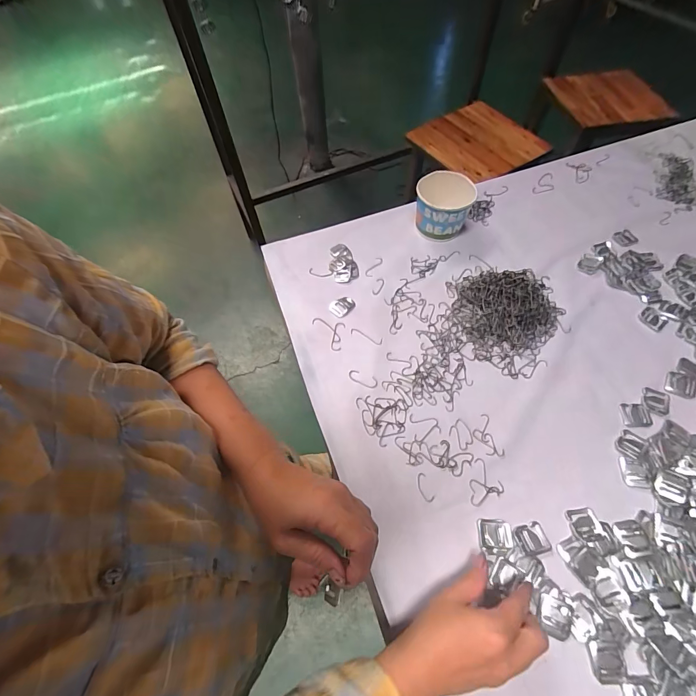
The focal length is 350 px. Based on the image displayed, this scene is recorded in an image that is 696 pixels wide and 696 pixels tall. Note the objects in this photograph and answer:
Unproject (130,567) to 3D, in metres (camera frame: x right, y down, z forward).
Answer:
(-0.123, 0.124, 0.201)

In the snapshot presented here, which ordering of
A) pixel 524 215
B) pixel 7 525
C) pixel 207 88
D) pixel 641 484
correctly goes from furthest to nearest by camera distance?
pixel 207 88, pixel 524 215, pixel 641 484, pixel 7 525

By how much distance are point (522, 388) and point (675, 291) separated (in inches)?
11.86

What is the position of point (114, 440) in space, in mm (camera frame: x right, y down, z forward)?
(-141, 56, 215)

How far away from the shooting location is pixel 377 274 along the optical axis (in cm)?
58.0

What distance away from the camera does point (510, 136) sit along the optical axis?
41.11 inches

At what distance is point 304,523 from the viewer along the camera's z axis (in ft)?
0.879

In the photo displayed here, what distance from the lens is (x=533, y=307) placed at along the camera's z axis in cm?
50.5

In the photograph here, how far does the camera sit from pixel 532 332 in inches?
20.04

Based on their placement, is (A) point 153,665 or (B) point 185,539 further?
(B) point 185,539

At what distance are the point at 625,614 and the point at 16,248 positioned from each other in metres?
0.576

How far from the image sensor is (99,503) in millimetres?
195

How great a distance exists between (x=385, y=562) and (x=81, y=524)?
298 millimetres

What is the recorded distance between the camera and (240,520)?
0.316 meters

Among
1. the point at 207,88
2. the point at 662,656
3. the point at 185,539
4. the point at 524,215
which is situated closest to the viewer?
the point at 185,539

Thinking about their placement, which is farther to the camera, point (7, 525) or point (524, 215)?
point (524, 215)

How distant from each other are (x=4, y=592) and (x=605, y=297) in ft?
2.273

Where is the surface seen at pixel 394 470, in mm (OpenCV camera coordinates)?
(58, 151, 436)

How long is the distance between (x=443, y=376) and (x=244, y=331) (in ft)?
3.750

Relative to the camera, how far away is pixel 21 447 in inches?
6.35

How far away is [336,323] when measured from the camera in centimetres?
53.6

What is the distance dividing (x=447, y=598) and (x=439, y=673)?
0.174 ft

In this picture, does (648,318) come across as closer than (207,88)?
Yes
